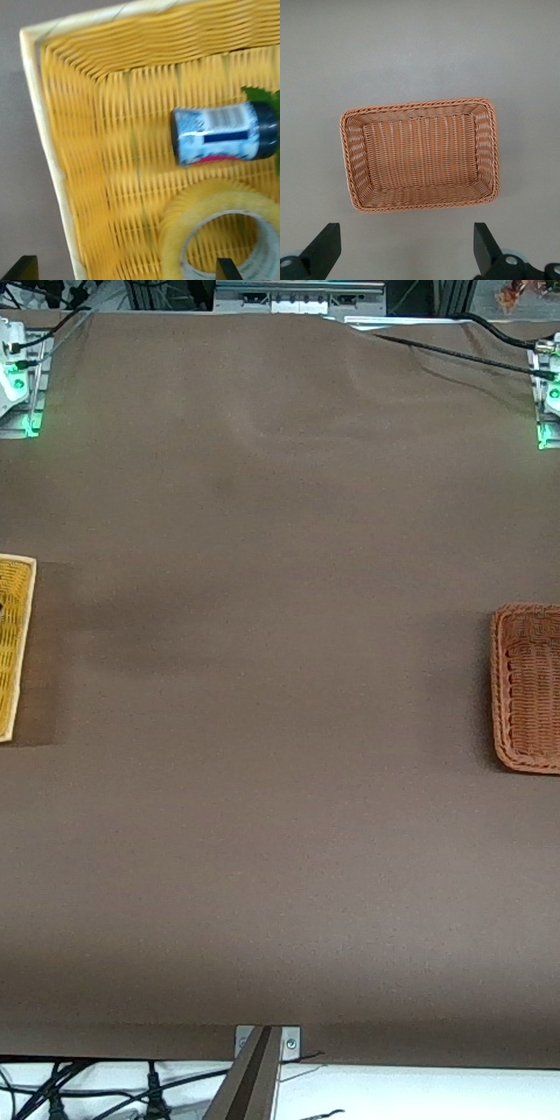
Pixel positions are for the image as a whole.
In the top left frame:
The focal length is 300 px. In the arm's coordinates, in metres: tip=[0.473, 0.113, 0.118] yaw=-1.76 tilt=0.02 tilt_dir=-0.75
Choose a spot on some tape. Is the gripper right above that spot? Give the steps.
Tape: at (229, 247)
Going straight down, the gripper lands at: (135, 208)
Gap right in the picture ≈ 0.087 m
Gap up in the picture ≈ -0.039 m
Picture right, in the arm's axes = (cos(yaw), sin(yaw)) = (cos(-1.76), sin(-1.76)) = (-0.188, -0.982)
Picture up, in the arm's axes = (-sin(yaw), cos(yaw)) = (0.982, -0.188)
Move = gap right · picture right + gap up · picture up = 0.087 · (-0.188, -0.982) + (-0.039) · (0.982, -0.188) = (-0.055, -0.078) m
Goal = tip + move = (0.473, 0.113) + (-0.055, -0.078) = (0.418, 0.035) m
Length of the move = √((-0.055)² + (-0.078)²) = 0.095 m
Lined up (within 0.02 m)? 0.095 ≥ 0.02, so no
